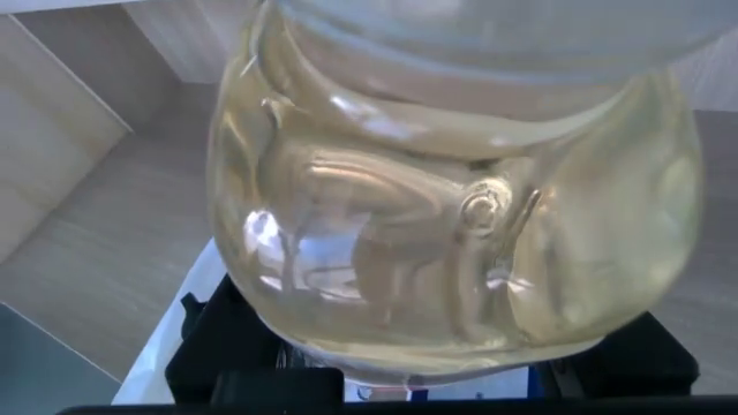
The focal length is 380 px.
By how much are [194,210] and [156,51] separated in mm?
378

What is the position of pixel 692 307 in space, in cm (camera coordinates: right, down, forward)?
(25.7, 8.1, 28.8)

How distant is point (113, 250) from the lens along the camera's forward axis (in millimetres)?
529

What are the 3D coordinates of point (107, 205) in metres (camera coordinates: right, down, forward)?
(-0.423, 0.002, 0.605)

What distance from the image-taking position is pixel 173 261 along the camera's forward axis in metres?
0.482

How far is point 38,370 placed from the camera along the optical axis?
4.470 feet

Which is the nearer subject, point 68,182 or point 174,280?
point 174,280

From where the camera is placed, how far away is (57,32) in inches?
22.58

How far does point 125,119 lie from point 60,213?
197mm

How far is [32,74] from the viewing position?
1.869 feet

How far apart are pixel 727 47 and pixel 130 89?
83.3 cm

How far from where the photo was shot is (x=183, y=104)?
29.45 inches

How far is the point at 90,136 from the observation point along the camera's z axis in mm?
652

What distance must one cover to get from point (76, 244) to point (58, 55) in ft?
0.989

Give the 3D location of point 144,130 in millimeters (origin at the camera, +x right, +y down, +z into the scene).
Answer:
(-429, -143, 717)

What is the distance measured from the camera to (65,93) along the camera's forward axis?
0.608m

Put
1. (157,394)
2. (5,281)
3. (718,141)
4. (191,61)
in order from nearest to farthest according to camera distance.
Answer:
(157,394) < (718,141) < (5,281) < (191,61)

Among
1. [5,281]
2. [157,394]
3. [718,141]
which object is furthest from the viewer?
[5,281]

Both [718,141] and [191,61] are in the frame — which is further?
[191,61]

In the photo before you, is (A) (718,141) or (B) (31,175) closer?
(A) (718,141)

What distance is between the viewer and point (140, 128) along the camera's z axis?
0.709m

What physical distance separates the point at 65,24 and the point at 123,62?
9.5 centimetres

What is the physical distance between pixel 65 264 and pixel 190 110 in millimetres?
341
